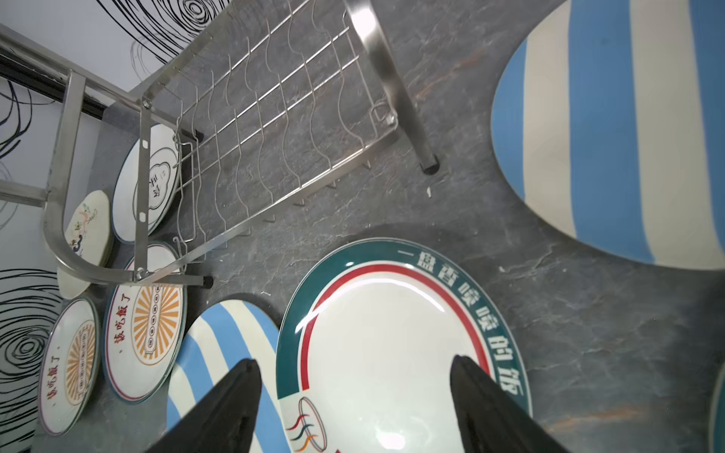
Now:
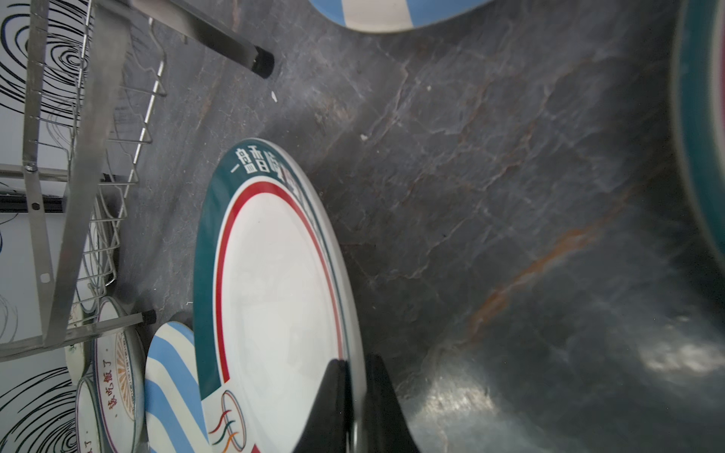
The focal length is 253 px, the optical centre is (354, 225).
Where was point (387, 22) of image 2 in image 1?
[556, 220]
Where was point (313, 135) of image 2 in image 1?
[456, 241]
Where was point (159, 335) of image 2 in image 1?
[224, 306]
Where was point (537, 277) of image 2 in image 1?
[599, 421]
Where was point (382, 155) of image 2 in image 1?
[512, 289]
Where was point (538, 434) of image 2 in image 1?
out of view
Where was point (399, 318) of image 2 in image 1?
hidden
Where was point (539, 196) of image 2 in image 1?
[617, 376]
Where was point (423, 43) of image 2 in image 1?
[569, 240]
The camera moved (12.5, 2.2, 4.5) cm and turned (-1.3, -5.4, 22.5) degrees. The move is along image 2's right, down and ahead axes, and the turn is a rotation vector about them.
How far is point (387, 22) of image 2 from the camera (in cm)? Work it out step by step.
Same point in image 1: (556, 220)
Lens distortion: small, but non-square pixels can throw off triangulation
Depth ≈ 11.2 cm
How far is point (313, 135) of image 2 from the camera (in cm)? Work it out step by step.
Same point in image 1: (456, 241)
Lens distortion: small
With the camera's turn undone = (456, 241) rotated by (1.3, 5.4, -22.5) degrees = (482, 189)
Shift in x = 482 − 313 = 169 px
Pixels from centre = 482 − 354 = 128 px
Depth = (focal length × move right − pixels from centre × move ahead) / shift = (253 × 12.5 − 128 × 4.5) / 169 = (3162.5 − 576) / 169 = 2586.5 / 169 = 15.3 cm
